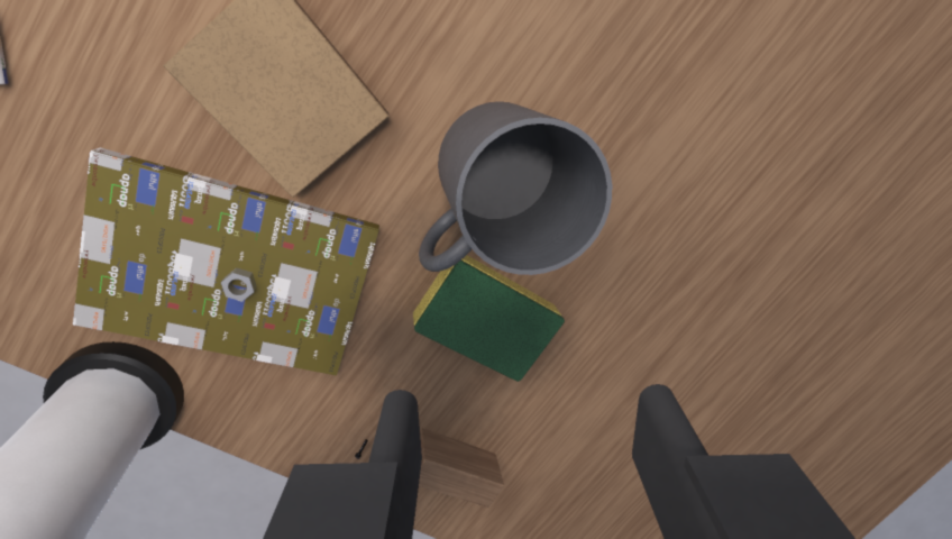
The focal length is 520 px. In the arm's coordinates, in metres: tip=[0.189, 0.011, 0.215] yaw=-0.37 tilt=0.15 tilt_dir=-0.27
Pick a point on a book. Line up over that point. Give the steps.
Book: pixel (197, 240)
Where the gripper would land: (427, 165)
Error right in the picture: about -0.164 m
Error up in the picture: about -0.042 m
Picture right, in the arm's axes = (cos(yaw), sin(yaw)) = (cos(-0.37), sin(-0.37)) = (0.932, -0.362)
Picture up, in the arm's axes = (-sin(yaw), cos(yaw)) = (0.362, 0.932)
Move = error right * picture right + error up * picture up = -0.164 * (0.932, -0.362) + (-0.042) * (0.362, 0.932) = (-0.168, 0.020) m
Goal = tip + move = (0.189, 0.011) + (-0.168, 0.020) = (0.021, 0.031) m
Length of the move = sqrt((-0.168)^2 + 0.020^2) = 0.169 m
Lined up already (within 0.02 m)? 0.169 >= 0.02, so no
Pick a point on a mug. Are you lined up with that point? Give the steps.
Mug: pixel (519, 191)
Where the gripper would land: (427, 165)
Error right in the picture: about 0.068 m
Error up in the picture: about -0.023 m
Picture right, in the arm's axes = (cos(yaw), sin(yaw)) = (cos(-0.37), sin(-0.37)) = (0.932, -0.362)
Picture up, in the arm's axes = (-sin(yaw), cos(yaw)) = (0.362, 0.932)
Move = error right * picture right + error up * picture up = 0.068 * (0.932, -0.362) + (-0.023) * (0.362, 0.932) = (0.055, -0.046) m
Goal = tip + move = (0.189, 0.011) + (0.055, -0.046) = (0.244, -0.035) m
Length of the move = sqrt(0.055^2 + (-0.046)^2) = 0.072 m
Lined up (within 0.02 m)? 0.072 >= 0.02, so no
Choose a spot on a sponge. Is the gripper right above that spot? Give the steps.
Sponge: pixel (487, 318)
Where the gripper would land: (427, 165)
Error right in the picture: about 0.038 m
Error up in the picture: about -0.115 m
Picture right, in the arm's axes = (cos(yaw), sin(yaw)) = (cos(-0.37), sin(-0.37)) = (0.932, -0.362)
Picture up, in the arm's axes = (-sin(yaw), cos(yaw)) = (0.362, 0.932)
Move = error right * picture right + error up * picture up = 0.038 * (0.932, -0.362) + (-0.115) * (0.362, 0.932) = (-0.006, -0.121) m
Goal = tip + move = (0.189, 0.011) + (-0.006, -0.121) = (0.183, -0.110) m
Length of the move = sqrt((-0.006)^2 + (-0.121)^2) = 0.121 m
Lined up (within 0.02 m)? 0.121 >= 0.02, so no
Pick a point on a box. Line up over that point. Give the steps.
Box: pixel (277, 89)
Where the gripper would land: (427, 165)
Error right in the picture: about -0.091 m
Error up in the picture: about 0.056 m
Picture right, in the arm's axes = (cos(yaw), sin(yaw)) = (cos(-0.37), sin(-0.37)) = (0.932, -0.362)
Picture up, in the arm's axes = (-sin(yaw), cos(yaw)) = (0.362, 0.932)
Move = error right * picture right + error up * picture up = -0.091 * (0.932, -0.362) + 0.056 * (0.362, 0.932) = (-0.065, 0.085) m
Goal = tip + move = (0.189, 0.011) + (-0.065, 0.085) = (0.124, 0.096) m
Length of the move = sqrt((-0.065)^2 + 0.085^2) = 0.107 m
Lined up already (within 0.02 m)? 0.107 >= 0.02, so no
